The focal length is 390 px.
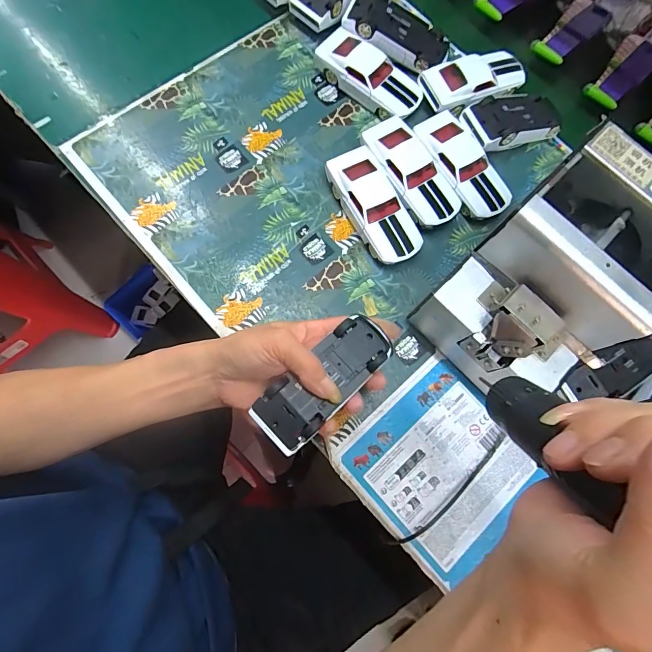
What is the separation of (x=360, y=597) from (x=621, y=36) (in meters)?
0.774

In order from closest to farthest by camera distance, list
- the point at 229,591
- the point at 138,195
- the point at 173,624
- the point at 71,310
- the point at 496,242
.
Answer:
the point at 496,242
the point at 173,624
the point at 138,195
the point at 229,591
the point at 71,310

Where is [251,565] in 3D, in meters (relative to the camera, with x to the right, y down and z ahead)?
(-0.093, 0.299, 0.485)

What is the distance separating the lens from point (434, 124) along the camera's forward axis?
1.410 feet

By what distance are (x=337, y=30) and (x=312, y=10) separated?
4.1 centimetres

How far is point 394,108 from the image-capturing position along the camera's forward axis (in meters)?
0.448

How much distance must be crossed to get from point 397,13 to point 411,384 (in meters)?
0.430

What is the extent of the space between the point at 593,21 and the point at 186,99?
519 mm

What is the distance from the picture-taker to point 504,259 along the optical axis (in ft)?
1.055

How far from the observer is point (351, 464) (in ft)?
1.185

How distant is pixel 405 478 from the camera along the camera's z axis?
362mm

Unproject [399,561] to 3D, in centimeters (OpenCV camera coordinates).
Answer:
(9.1, 29.2, 48.2)

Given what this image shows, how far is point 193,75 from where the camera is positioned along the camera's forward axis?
459mm

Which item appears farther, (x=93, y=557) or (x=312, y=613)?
(x=312, y=613)

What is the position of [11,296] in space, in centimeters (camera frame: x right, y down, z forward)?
(-64.7, -6.1, 79.9)

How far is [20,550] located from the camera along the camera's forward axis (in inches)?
10.63

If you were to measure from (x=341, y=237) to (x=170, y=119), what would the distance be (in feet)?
0.792

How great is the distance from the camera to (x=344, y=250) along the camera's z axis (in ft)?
1.362

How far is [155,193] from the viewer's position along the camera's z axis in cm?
41.7

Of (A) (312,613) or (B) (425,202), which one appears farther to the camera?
(A) (312,613)

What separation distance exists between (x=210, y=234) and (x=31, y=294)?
699mm

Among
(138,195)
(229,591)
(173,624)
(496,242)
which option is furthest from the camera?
(229,591)

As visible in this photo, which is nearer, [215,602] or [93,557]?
[93,557]
